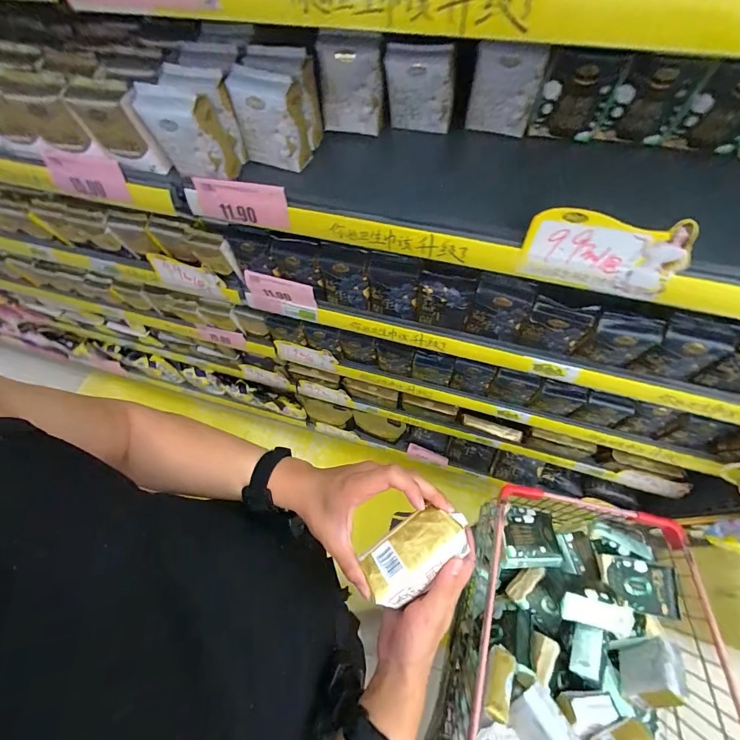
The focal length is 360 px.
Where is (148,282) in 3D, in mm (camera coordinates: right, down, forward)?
(-505, -199, 823)

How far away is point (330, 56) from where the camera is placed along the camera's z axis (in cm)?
48.2

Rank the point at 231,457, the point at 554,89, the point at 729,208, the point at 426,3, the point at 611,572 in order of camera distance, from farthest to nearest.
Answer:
the point at 611,572, the point at 729,208, the point at 554,89, the point at 231,457, the point at 426,3

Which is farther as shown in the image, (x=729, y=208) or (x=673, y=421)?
(x=673, y=421)

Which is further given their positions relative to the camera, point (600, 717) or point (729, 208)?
point (600, 717)

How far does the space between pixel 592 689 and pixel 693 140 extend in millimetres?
903

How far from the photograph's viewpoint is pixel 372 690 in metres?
0.34

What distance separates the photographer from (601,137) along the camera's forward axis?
528 millimetres

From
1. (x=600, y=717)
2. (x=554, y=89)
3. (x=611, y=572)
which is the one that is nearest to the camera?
(x=554, y=89)

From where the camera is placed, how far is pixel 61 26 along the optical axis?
509mm

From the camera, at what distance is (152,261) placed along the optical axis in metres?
0.75

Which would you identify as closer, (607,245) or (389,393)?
(607,245)

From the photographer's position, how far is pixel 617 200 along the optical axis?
1.977 ft

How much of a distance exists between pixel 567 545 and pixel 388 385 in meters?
0.52

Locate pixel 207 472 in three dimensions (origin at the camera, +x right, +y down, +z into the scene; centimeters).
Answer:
(-18.3, 11.6, 40.8)

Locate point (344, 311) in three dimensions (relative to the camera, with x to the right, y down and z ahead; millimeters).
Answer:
(-51, -116, 717)

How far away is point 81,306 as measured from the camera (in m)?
1.06

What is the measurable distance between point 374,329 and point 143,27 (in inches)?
22.21

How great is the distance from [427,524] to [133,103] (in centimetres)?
59.9

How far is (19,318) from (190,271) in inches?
40.01

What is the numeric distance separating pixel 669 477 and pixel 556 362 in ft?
1.89

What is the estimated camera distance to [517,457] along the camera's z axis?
1.15 metres

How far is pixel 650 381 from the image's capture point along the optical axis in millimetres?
614
